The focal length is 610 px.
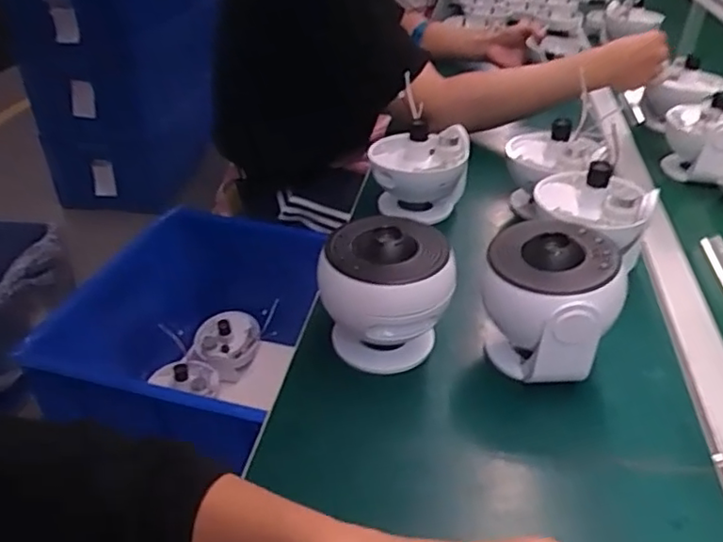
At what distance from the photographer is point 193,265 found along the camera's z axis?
1.095 m

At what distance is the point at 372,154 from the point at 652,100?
1.690 ft

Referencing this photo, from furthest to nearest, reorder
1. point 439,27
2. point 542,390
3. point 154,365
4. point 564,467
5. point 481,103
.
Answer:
point 439,27 → point 154,365 → point 481,103 → point 542,390 → point 564,467

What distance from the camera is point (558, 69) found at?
2.812 ft

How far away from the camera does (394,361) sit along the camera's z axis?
54.9 cm

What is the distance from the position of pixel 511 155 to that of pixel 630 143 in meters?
0.380

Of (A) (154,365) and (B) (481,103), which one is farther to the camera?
(A) (154,365)

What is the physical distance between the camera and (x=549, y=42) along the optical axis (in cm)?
110.0

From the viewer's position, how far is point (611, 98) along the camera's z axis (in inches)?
36.59

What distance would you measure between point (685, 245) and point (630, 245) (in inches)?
13.62

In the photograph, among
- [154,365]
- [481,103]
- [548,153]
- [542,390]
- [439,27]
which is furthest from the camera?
[439,27]

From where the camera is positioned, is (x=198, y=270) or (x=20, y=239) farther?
(x=20, y=239)

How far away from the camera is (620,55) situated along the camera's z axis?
2.849 feet

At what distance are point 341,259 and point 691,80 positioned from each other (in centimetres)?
76.7

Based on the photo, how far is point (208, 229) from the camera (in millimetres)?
1061

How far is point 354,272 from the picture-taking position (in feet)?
1.587

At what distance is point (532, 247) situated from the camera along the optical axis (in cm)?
50.6

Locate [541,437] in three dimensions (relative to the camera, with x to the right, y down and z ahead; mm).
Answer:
(145, 133, 493)

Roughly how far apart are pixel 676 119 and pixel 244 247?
69.9 centimetres

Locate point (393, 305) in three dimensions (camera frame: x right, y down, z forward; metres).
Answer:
(0.026, 0.027, 0.483)

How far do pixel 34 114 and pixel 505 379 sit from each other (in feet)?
6.849

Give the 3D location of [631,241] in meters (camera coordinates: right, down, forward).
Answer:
(0.278, -0.031, 0.632)

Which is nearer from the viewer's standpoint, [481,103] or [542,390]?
[542,390]
